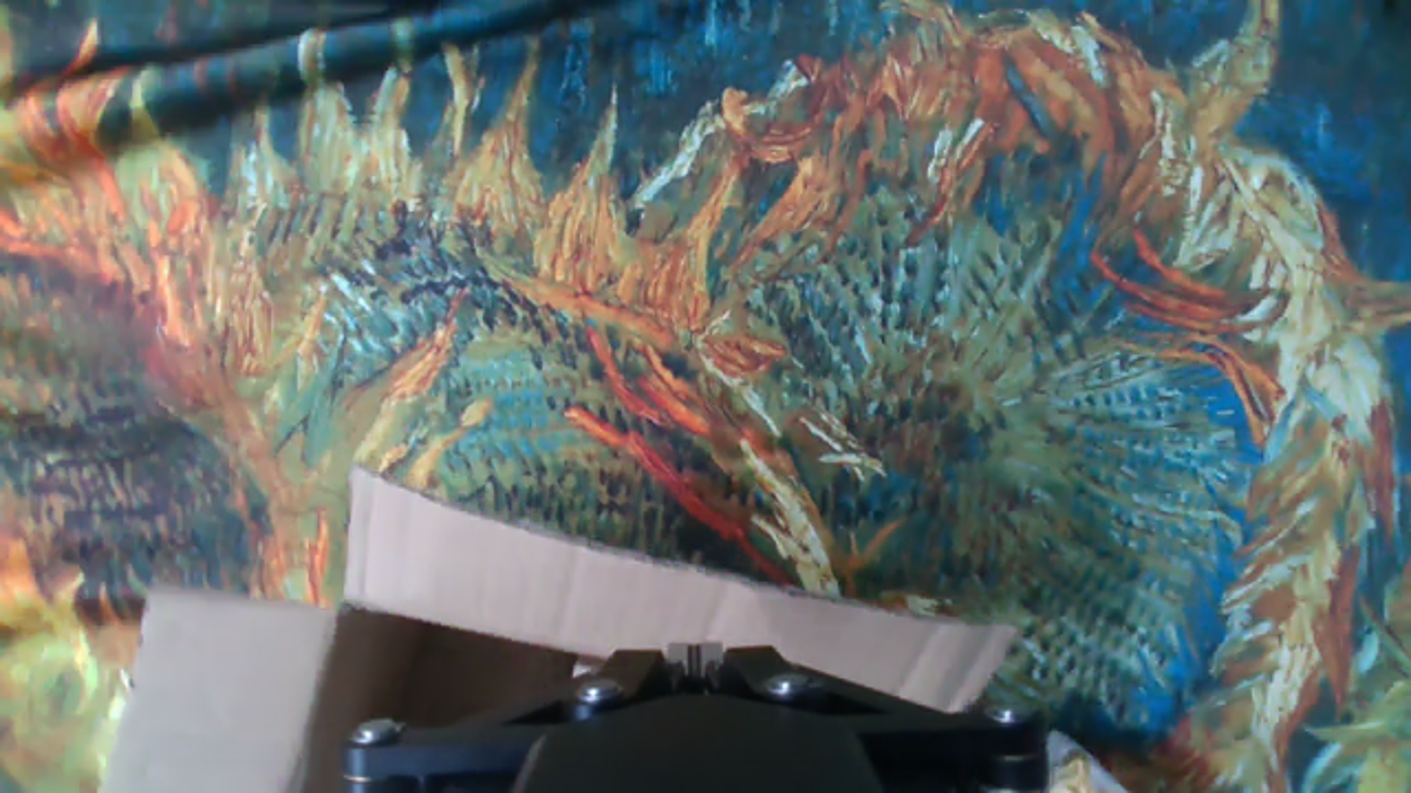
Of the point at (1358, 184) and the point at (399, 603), the point at (1358, 184) is lower.
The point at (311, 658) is 14.4 centimetres above the table.
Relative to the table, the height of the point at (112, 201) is 0.0 centimetres.
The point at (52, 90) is 1.8 centimetres above the table.
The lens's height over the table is 45.9 centimetres.
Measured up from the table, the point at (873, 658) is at 16.6 centimetres.
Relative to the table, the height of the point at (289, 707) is 14.4 centimetres.
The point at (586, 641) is 15.2 centimetres above the table.
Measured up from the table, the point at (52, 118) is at 2.3 centimetres.
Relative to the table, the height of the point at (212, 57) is 2.5 centimetres.
